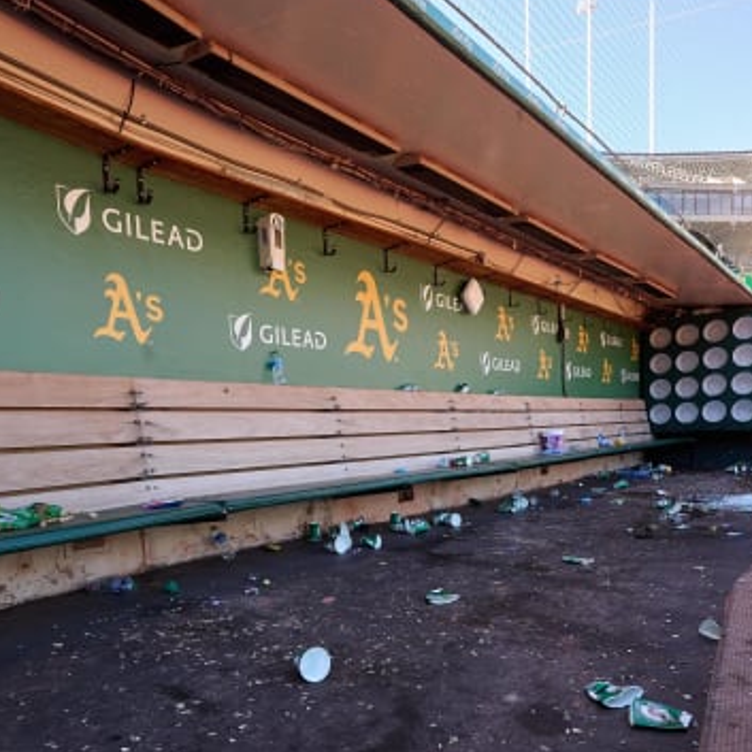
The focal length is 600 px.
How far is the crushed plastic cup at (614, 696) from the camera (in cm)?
188.6
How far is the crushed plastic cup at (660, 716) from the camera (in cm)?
172.5
